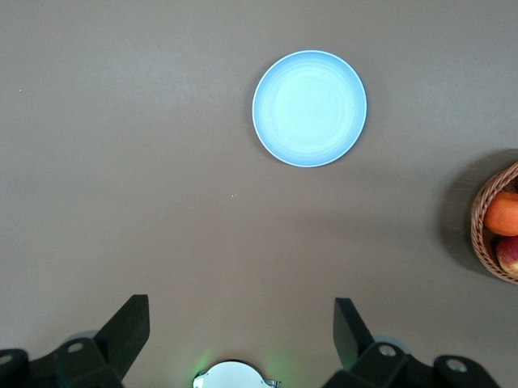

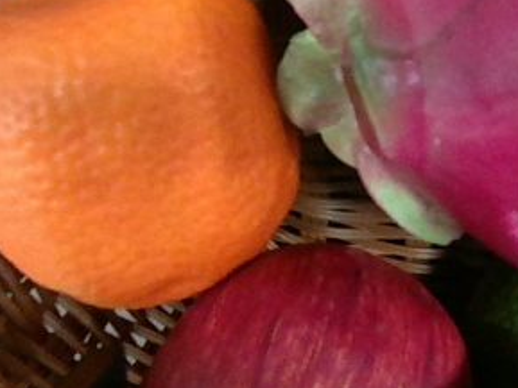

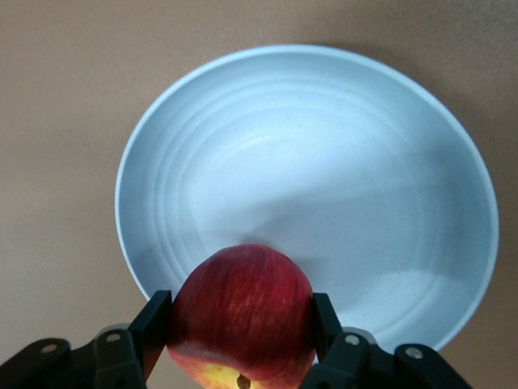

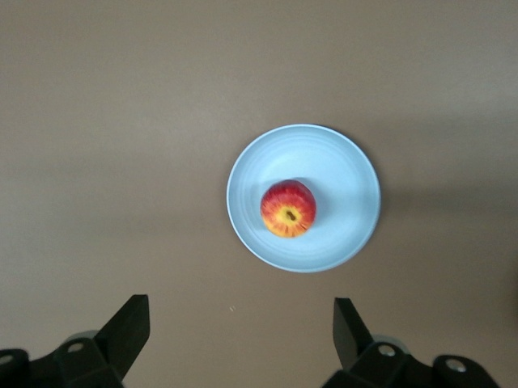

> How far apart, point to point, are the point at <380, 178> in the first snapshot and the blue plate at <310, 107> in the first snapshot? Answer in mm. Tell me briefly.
Roughly 188 millimetres.
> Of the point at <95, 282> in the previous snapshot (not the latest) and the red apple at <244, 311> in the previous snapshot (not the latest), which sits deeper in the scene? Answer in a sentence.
The more distant is the point at <95, 282> in the previous snapshot (not the latest).
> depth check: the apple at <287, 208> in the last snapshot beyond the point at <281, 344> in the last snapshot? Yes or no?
No.
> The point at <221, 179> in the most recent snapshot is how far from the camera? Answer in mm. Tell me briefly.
Approximately 454 millimetres.
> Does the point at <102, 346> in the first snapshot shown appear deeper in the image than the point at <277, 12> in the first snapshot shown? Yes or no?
No.
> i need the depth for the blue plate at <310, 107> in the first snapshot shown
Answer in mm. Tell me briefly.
565 millimetres, roughly.
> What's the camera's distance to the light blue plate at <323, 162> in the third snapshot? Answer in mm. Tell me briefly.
Around 164 millimetres.
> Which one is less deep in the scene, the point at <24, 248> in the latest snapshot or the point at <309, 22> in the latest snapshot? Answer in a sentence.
Pretty sure it's the point at <309, 22> in the latest snapshot.
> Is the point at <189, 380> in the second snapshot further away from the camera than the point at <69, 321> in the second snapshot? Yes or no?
No.
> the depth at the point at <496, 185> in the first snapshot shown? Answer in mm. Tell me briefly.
Roughly 523 millimetres.
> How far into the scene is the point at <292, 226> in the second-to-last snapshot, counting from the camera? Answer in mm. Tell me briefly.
Somewhere near 184 millimetres.
